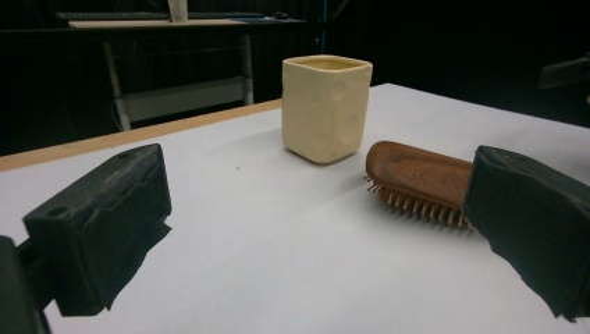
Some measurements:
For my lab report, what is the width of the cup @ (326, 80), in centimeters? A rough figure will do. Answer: 9 cm.
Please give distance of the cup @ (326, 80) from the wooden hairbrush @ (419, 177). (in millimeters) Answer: 130 mm.
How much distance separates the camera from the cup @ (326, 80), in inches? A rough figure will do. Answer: 12 in.
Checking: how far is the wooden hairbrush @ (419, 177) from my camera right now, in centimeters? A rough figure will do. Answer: 25 cm.
